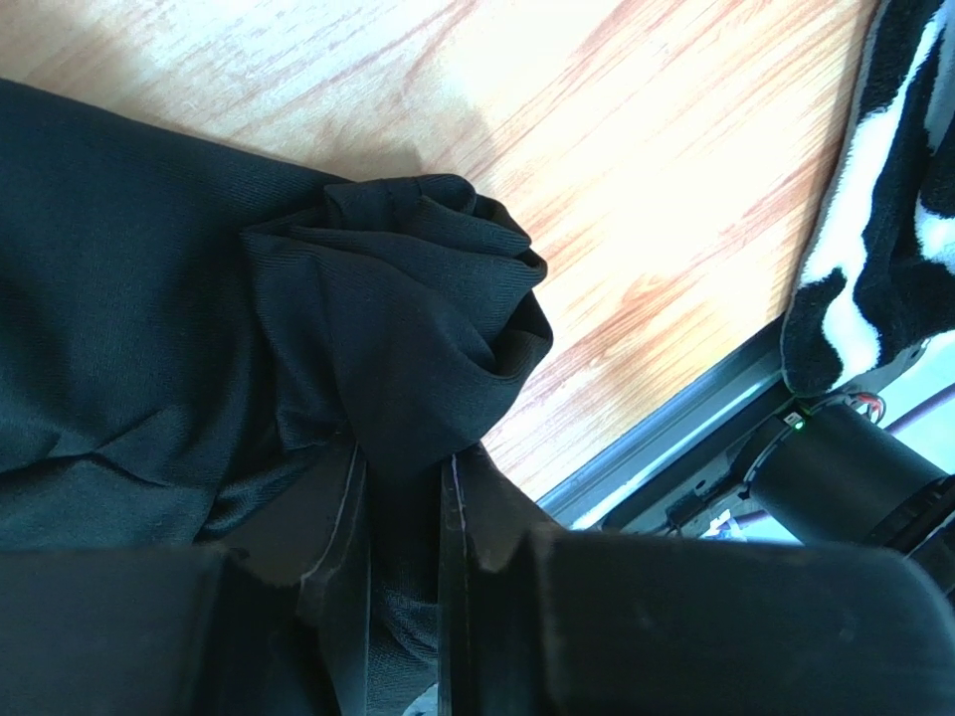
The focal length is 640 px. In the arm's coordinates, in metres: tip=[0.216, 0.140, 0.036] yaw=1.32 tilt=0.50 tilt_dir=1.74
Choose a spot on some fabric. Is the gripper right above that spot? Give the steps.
Fabric: at (924, 265)
Where the gripper would land: (361, 374)
Gap right in the picture ≈ 0.258 m
Gap up in the picture ≈ -0.036 m (measured parallel to the ground, though from here the point appears above the landing spot)
Picture right, in the arm's axes = (cos(yaw), sin(yaw)) = (cos(1.32), sin(1.32)) = (0.248, 0.969)
Picture up, in the arm's axes = (-sin(yaw), cos(yaw)) = (-0.969, 0.248)
Move = gap right × picture right + gap up × picture up = 0.258 × (0.248, 0.969) + (-0.036) × (-0.969, 0.248) = (0.099, 0.241) m
New position = tip + move = (0.216, 0.140) + (0.099, 0.241) = (0.315, 0.381) m
Distance to move = √(0.099² + 0.241²) = 0.261 m
Lined up (within 0.02 m)? 0.261 ≥ 0.02, so no
